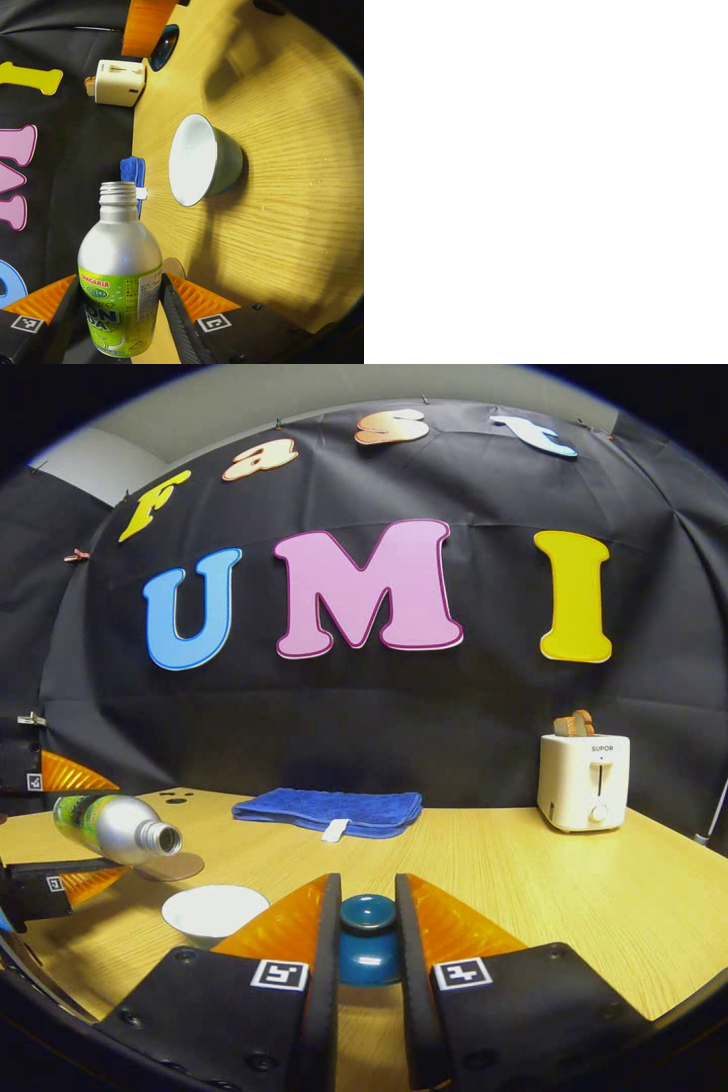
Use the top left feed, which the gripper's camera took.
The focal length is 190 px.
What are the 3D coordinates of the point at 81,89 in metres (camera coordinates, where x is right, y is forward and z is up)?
(-0.339, 0.543, 0.405)

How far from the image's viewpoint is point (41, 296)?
69 mm

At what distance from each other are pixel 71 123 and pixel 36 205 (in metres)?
0.325

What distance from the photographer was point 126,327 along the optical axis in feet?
0.293

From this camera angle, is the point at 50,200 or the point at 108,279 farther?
the point at 50,200

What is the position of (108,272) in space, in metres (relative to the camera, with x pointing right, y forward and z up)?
(-0.039, 0.090, -0.060)

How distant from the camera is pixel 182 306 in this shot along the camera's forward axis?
8.7cm

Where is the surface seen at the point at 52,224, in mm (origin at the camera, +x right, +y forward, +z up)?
(-346, 404, -135)

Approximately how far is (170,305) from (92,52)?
87.3 centimetres

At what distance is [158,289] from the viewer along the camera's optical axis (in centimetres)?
11.2

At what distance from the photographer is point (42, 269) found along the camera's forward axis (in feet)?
1.158

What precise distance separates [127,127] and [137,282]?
2.069ft

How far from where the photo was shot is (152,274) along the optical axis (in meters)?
0.105

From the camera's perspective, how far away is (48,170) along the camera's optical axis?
1.398ft

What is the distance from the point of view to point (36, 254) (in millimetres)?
353

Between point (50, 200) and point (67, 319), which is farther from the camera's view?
point (50, 200)

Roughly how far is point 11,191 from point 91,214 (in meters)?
0.252

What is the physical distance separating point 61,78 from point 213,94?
24.89 inches

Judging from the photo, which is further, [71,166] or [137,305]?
[71,166]

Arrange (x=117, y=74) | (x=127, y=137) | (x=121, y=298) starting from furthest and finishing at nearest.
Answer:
(x=127, y=137)
(x=117, y=74)
(x=121, y=298)

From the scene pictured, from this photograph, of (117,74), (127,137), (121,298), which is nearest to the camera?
(121,298)

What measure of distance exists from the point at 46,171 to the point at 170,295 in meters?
0.509

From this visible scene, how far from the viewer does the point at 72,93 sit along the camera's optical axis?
51.8 centimetres
